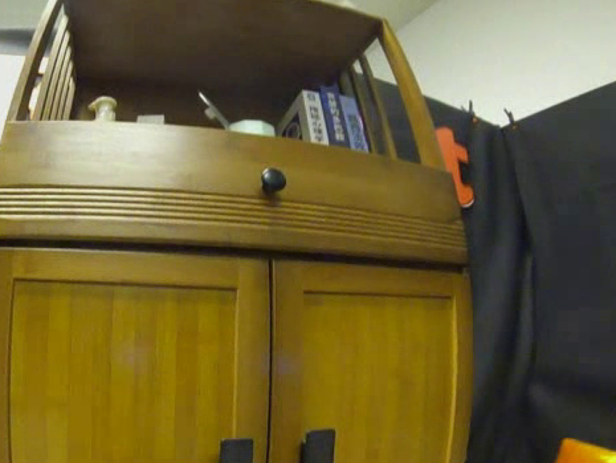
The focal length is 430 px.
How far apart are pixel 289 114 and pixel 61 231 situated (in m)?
0.580

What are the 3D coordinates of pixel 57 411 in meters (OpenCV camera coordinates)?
(-0.199, 0.166, 0.270)

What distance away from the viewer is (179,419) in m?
0.316

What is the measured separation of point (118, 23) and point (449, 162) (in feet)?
2.889

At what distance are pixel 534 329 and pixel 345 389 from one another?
100.4 cm

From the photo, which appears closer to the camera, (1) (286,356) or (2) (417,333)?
(1) (286,356)

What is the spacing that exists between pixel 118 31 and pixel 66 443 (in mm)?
731

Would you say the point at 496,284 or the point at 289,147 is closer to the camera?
the point at 289,147

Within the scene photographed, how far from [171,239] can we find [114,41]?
1.804ft

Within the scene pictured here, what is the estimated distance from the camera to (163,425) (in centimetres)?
30.8

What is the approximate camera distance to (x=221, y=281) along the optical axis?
0.373 metres

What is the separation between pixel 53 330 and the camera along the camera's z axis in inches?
11.50

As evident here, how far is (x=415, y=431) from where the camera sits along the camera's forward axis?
421mm

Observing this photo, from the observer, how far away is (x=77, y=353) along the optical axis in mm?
296

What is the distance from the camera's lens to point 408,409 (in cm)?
42.4

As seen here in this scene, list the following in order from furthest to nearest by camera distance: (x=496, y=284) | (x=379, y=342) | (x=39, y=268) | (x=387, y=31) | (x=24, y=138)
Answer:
(x=496, y=284) > (x=387, y=31) > (x=379, y=342) > (x=24, y=138) > (x=39, y=268)

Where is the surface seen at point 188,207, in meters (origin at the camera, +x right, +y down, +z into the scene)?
(-0.109, -0.026, 0.381)

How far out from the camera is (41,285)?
0.299 meters

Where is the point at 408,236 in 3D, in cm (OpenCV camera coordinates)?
(11.7, 0.3, 48.0)

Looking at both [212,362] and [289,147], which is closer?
[212,362]

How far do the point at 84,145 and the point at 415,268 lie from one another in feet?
1.264

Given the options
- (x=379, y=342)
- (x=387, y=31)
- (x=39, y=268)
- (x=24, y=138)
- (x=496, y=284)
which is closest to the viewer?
(x=39, y=268)

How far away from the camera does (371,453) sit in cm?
38.9
